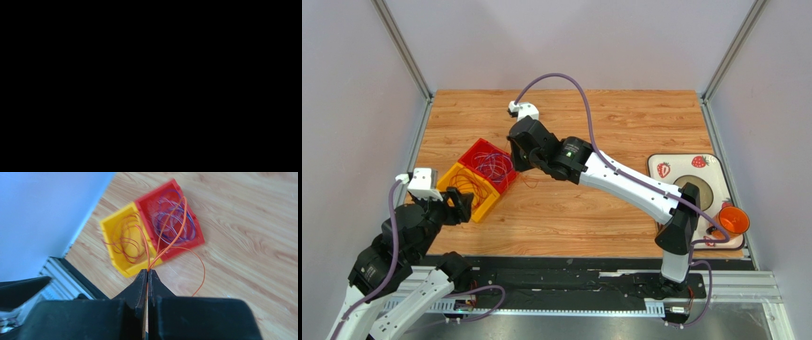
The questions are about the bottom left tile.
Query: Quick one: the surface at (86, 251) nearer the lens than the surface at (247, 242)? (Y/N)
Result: N
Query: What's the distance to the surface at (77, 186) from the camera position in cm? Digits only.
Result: 52.3
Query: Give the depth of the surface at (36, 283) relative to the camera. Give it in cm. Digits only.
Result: 22.0
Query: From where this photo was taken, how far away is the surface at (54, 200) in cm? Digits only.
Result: 48.9
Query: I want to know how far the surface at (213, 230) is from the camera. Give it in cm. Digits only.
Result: 41.0
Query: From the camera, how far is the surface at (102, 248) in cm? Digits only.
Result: 51.9
